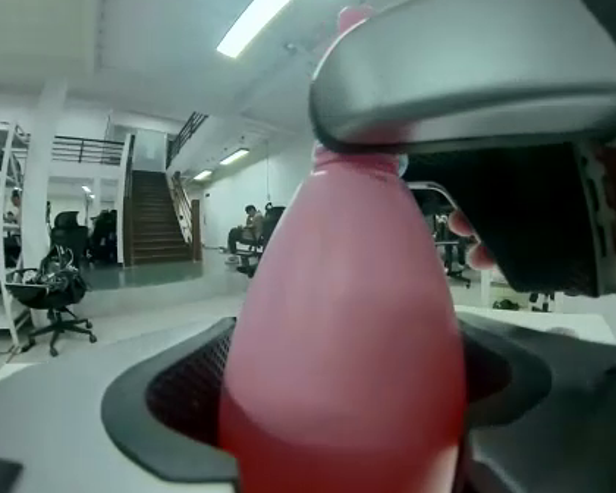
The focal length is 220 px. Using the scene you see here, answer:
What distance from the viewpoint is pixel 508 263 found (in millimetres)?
77

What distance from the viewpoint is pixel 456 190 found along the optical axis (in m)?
0.07

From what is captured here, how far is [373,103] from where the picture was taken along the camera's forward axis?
4.0cm

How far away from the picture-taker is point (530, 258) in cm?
7.0

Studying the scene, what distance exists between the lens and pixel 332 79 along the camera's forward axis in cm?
4.7

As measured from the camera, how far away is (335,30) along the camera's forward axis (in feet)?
4.95

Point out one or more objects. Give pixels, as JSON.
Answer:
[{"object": "spray bottle", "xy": [342, 393]}]

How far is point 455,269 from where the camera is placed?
298.0cm
